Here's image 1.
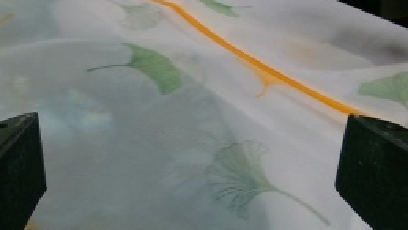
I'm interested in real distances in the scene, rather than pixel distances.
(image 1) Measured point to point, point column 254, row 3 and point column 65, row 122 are 0.277 m apart.
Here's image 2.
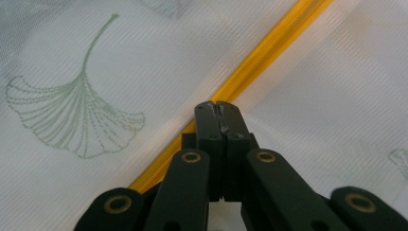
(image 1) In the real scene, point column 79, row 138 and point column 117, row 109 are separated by 0.032 m, point to point.
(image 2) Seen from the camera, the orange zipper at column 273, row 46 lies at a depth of 0.128 m.
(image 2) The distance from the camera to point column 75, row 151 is 0.101 m.
